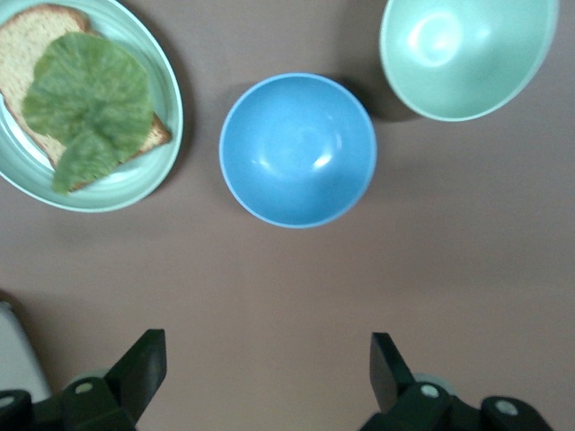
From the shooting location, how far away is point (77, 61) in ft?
0.943

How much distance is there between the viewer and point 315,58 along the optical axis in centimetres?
32.5

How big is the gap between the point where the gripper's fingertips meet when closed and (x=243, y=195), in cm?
17.9

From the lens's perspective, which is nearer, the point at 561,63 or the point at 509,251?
the point at 561,63

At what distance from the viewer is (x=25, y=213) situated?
36.9 cm

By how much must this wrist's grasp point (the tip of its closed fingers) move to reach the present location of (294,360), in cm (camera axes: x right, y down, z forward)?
(1.5, 12.3, 29.1)

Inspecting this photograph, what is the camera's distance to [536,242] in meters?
0.402

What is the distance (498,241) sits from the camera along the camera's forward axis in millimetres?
400

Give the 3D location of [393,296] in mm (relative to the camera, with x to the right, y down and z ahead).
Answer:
(126, 94, 424)

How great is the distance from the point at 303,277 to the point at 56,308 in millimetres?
299

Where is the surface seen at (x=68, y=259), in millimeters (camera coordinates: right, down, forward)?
(-251, 46, 391)

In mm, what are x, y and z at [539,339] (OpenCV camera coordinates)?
(329, 159, 456)

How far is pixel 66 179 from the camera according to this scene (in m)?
0.319

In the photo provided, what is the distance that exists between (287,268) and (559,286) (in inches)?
13.27

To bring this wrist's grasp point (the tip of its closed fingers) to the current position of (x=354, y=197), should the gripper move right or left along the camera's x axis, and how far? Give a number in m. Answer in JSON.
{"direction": "right", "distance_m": 0.069}

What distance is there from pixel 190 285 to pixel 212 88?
22.2 centimetres

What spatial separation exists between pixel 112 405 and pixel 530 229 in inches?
17.51

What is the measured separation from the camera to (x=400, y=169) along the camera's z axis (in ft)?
1.202

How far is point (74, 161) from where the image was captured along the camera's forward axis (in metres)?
0.309

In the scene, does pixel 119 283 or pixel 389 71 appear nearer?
pixel 389 71

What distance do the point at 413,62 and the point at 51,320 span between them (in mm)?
494

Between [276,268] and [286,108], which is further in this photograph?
[276,268]

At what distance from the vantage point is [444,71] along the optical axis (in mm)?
319

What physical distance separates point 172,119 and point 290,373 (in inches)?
13.73

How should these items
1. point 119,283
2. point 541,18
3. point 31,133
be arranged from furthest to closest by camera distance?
point 119,283, point 31,133, point 541,18

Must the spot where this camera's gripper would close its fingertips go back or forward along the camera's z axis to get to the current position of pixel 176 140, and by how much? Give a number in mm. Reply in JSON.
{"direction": "forward", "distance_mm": 158}

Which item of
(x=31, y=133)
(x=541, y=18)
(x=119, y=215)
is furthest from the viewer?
(x=119, y=215)
